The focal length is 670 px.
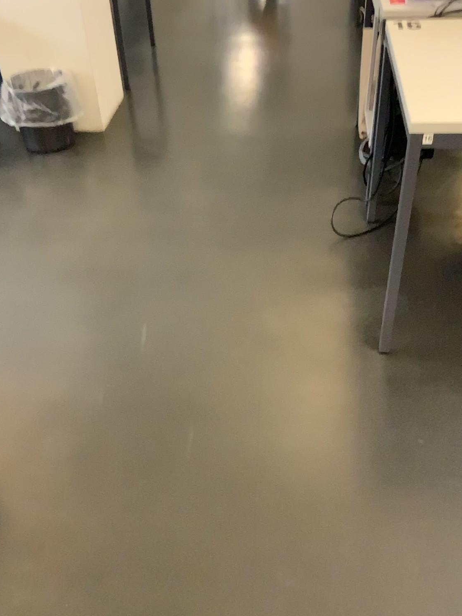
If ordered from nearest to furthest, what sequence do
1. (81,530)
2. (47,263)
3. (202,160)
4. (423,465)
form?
1. (81,530)
2. (423,465)
3. (47,263)
4. (202,160)

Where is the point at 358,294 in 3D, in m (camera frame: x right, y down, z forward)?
(0.43, -0.05, 2.28)

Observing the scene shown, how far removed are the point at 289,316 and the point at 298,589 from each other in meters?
0.96

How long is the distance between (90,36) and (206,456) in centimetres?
229

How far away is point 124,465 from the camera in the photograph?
175 centimetres

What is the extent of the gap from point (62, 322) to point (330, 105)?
2064 millimetres

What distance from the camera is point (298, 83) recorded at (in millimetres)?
3838

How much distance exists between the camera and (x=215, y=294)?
7.62ft

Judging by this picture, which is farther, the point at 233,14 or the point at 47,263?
the point at 233,14

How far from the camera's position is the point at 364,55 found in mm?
2455

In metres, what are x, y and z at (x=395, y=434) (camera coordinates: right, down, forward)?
(0.44, 0.34, 1.79)

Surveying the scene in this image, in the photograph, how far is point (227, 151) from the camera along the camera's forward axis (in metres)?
3.20

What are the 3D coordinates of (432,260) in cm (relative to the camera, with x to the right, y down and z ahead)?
(72, -17, 241)

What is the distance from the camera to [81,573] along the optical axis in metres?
1.50

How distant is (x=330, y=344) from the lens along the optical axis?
209 centimetres

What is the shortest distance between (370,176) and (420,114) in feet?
3.19

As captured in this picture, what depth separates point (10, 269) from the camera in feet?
8.20

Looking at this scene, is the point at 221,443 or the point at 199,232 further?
the point at 199,232

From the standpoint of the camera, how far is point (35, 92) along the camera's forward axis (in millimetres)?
3195

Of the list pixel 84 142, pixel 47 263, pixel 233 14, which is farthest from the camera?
pixel 233 14

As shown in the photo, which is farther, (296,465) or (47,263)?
(47,263)

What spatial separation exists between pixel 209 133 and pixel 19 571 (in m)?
2.41

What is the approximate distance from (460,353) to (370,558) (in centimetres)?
77
